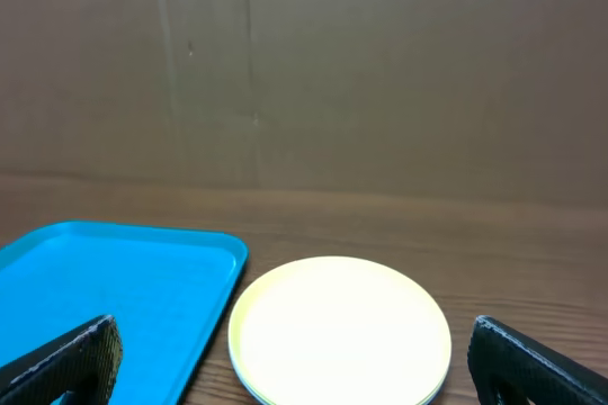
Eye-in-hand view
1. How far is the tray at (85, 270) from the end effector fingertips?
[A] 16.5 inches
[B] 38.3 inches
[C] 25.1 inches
[A] 16.5 inches
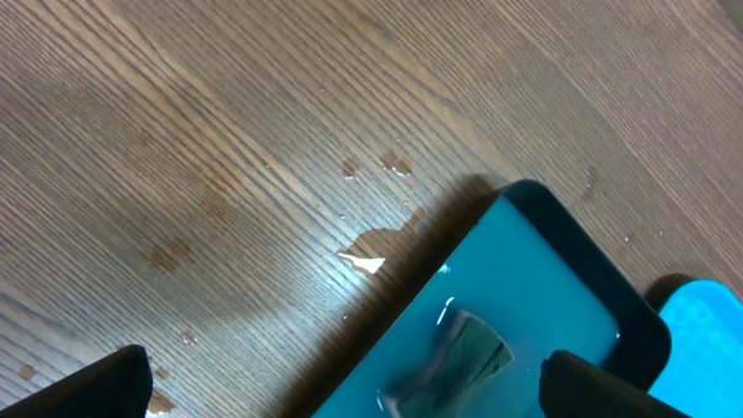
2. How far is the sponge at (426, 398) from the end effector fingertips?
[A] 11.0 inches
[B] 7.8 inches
[B] 7.8 inches
